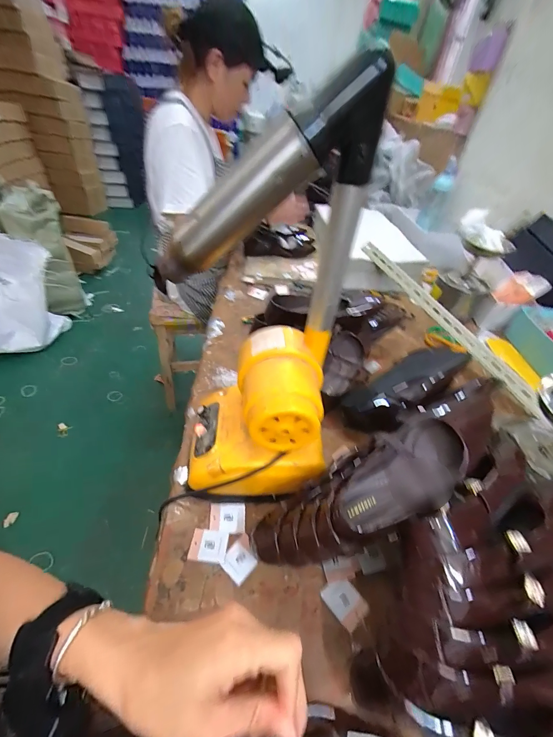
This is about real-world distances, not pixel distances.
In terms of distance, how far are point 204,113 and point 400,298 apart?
3.031 feet

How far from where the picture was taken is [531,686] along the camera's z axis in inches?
11.17

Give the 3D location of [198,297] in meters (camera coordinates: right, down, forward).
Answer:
(-0.273, -0.250, 1.090)

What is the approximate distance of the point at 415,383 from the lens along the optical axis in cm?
56.1

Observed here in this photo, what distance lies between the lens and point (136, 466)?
4.561 feet

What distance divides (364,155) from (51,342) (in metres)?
1.938

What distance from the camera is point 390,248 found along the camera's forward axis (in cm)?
158.9

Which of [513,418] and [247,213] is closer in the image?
[247,213]

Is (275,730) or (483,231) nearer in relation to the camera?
(275,730)

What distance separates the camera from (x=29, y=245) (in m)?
1.574

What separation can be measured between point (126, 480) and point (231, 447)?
3.688 ft

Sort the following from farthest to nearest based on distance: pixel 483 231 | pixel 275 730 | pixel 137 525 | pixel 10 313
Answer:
pixel 10 313
pixel 137 525
pixel 483 231
pixel 275 730

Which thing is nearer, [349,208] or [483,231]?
[349,208]

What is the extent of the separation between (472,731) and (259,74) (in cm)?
142.3

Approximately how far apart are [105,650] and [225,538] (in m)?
0.226

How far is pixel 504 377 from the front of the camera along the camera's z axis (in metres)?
0.663

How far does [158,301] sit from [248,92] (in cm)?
77.5

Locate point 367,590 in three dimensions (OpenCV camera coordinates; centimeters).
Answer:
(11.6, 28.5, 39.9)

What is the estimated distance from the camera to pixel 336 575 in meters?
0.412

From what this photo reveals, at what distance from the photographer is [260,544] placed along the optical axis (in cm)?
39.6

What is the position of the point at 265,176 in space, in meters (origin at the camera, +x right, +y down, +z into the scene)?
(-0.011, -0.181, 0.293)

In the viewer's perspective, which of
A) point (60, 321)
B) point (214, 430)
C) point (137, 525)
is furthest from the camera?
point (60, 321)

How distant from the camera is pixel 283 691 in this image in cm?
19.6
